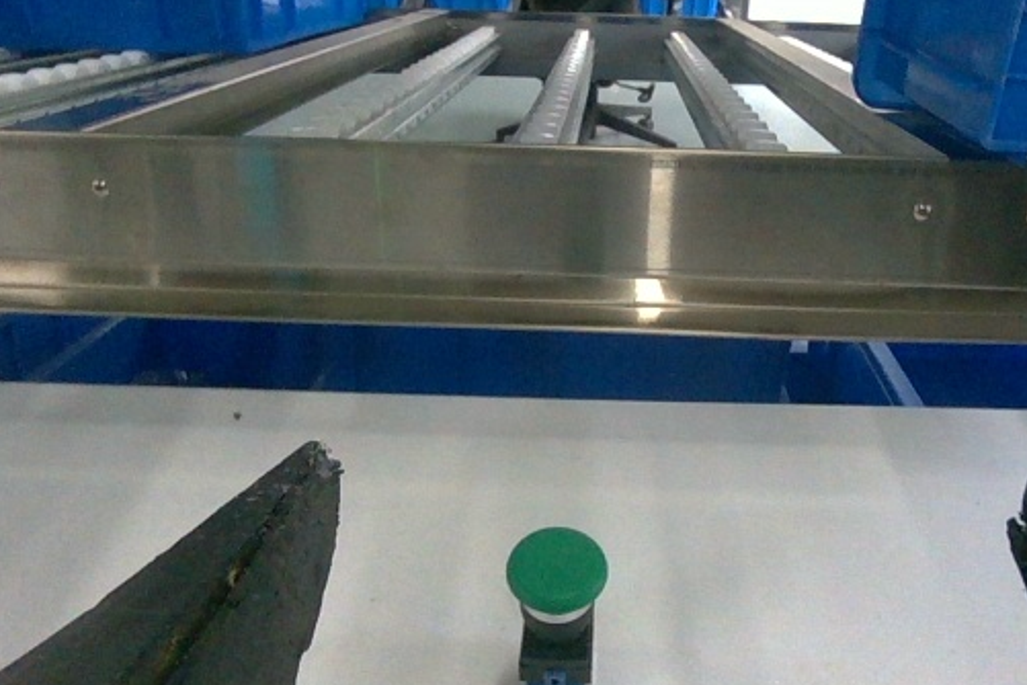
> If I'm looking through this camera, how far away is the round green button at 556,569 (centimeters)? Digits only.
30.9
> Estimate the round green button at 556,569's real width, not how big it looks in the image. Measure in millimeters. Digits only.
38
